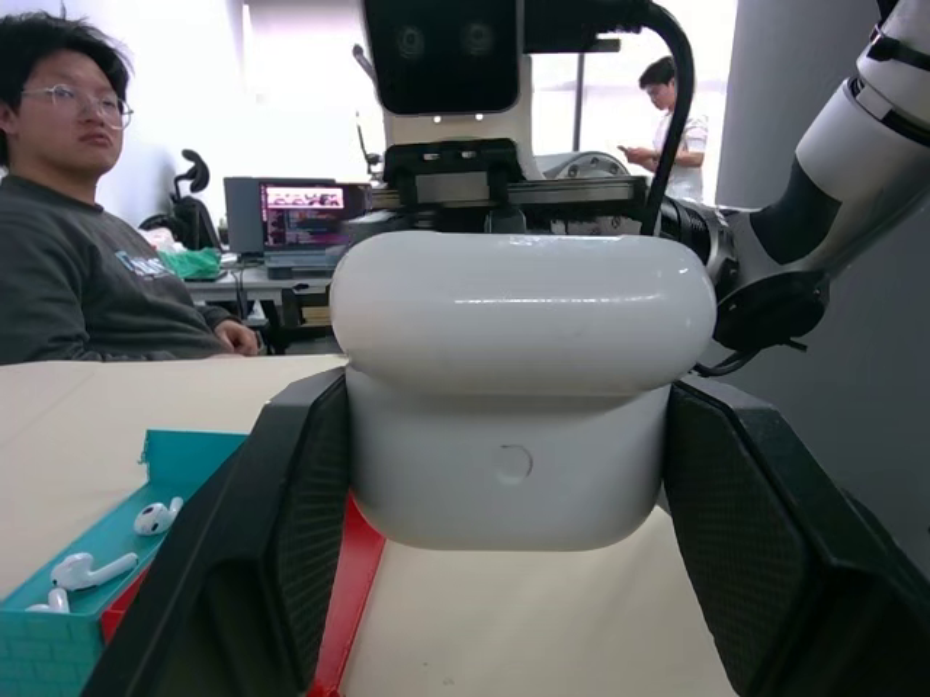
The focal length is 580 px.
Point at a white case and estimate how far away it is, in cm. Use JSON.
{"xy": [516, 391], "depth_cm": 7.8}
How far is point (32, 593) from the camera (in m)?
0.294
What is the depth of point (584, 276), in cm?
7.6
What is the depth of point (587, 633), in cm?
28.6
